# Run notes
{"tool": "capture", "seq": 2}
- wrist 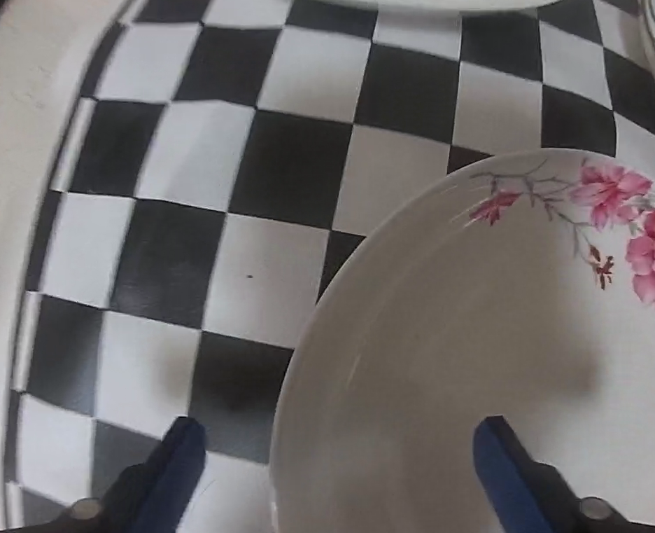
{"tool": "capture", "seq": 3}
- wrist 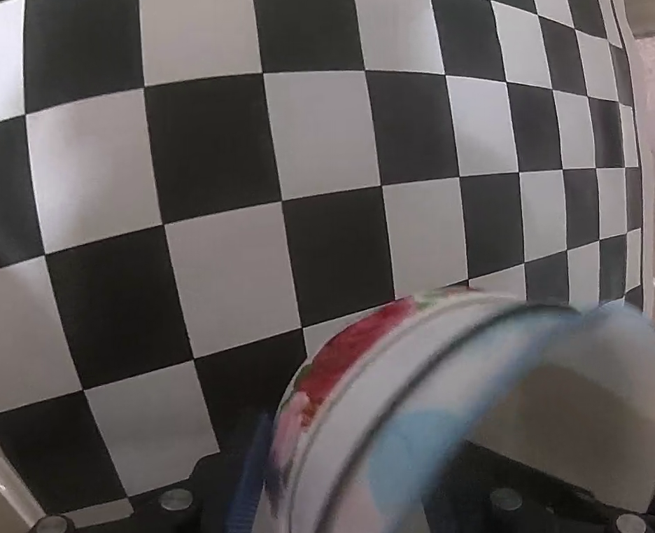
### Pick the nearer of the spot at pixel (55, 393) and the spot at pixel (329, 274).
spot at pixel (55, 393)

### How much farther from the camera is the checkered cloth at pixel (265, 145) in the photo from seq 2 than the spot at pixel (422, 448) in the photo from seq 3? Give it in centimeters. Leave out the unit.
8.6

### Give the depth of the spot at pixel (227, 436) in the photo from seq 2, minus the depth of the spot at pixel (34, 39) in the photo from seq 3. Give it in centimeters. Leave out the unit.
4.6

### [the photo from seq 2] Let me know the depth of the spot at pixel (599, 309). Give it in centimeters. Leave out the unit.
14.6

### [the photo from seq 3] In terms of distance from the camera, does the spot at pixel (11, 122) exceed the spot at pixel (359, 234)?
no

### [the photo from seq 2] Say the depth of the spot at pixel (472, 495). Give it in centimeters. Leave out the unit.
13.5

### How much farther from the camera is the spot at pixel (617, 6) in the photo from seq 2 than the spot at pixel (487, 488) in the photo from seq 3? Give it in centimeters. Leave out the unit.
10.0

